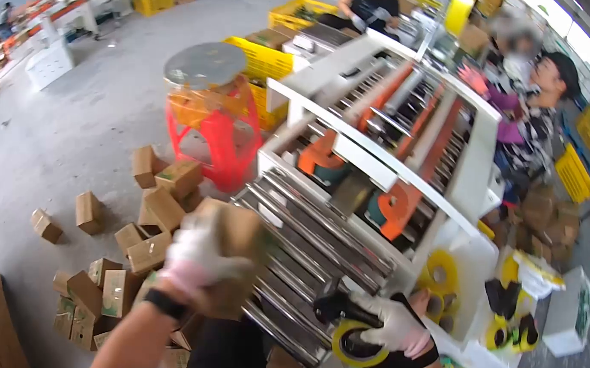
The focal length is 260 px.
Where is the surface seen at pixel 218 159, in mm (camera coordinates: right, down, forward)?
(-327, -109, 1096)

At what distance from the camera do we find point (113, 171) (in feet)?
4.097

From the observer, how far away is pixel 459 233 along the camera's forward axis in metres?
0.519

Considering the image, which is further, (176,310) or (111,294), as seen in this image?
(111,294)

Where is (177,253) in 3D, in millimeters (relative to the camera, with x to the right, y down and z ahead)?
(-172, 102, 349)

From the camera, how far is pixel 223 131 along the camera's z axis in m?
1.027

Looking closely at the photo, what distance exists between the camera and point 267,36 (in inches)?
73.15

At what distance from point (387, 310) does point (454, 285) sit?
96.2cm

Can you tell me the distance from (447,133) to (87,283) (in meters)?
1.434

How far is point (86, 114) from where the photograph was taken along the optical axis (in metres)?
1.541

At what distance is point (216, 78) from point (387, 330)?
0.875 m

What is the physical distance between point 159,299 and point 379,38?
94.7 cm

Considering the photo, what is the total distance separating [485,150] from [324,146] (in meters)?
0.438

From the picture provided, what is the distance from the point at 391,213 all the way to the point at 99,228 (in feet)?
4.330

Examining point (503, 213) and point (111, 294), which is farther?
point (503, 213)

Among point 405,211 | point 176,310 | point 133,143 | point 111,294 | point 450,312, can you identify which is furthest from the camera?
point 133,143

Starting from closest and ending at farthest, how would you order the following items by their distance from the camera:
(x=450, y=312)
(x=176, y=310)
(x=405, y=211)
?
(x=176, y=310)
(x=405, y=211)
(x=450, y=312)

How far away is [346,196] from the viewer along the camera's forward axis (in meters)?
0.673

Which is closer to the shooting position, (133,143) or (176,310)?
(176,310)

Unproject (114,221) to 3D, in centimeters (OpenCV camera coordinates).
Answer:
(-90.9, 18.1, 108.8)

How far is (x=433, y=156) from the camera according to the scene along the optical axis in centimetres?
73.1

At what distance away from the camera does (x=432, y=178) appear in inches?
28.46

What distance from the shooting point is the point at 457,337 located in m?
0.724
